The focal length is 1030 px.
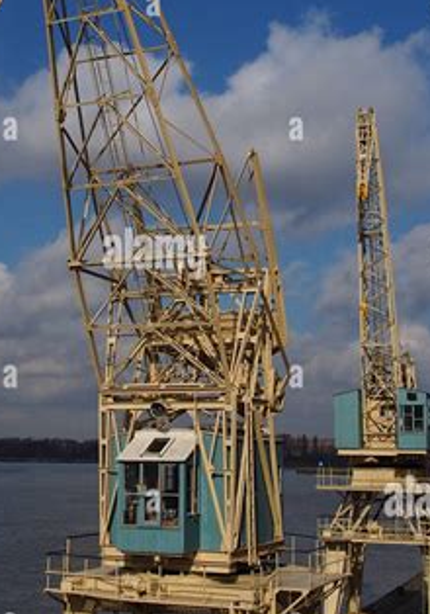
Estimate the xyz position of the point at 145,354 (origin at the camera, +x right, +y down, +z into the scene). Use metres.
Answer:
(-1.98, 1.36, 29.21)

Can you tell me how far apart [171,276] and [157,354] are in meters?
2.25

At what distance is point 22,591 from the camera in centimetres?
6728

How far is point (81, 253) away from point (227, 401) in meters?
6.30

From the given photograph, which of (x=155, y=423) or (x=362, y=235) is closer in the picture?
(x=155, y=423)

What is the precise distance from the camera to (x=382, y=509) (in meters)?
49.6

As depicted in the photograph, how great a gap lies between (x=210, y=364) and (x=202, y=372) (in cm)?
31

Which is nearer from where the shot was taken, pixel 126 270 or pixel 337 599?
pixel 126 270

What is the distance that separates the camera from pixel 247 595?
25212mm

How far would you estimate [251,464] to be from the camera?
1081 inches

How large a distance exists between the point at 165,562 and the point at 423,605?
110 feet

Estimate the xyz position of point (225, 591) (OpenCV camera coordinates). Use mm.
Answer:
(253, 7021, 25557)

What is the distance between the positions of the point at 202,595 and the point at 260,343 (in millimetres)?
7174

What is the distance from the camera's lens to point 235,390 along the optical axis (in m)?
27.2

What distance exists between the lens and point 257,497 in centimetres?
2788

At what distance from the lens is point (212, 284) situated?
28540mm

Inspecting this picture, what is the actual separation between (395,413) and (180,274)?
904 inches

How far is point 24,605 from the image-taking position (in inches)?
2453

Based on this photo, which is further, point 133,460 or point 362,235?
point 362,235

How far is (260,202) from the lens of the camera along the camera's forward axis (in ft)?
97.2

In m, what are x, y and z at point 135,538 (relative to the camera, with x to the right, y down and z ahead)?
(-2.02, 5.89, 26.18)
